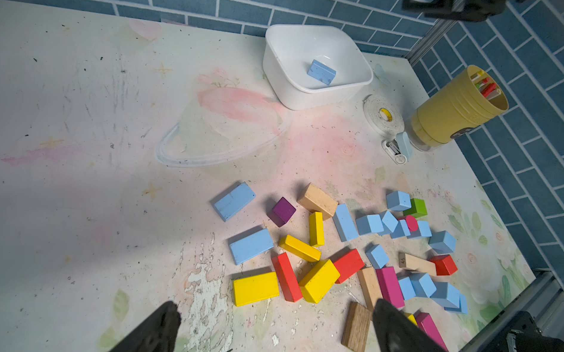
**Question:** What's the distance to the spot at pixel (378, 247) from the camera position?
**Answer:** around 360 millimeters

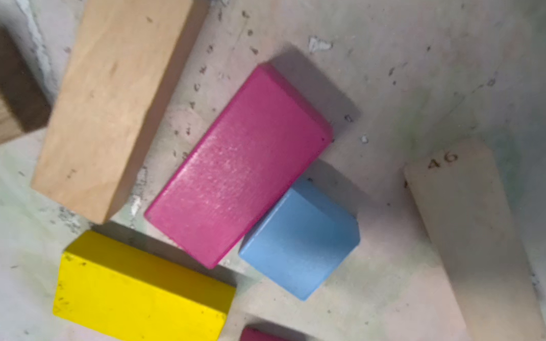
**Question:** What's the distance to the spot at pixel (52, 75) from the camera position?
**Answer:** around 119 millimeters

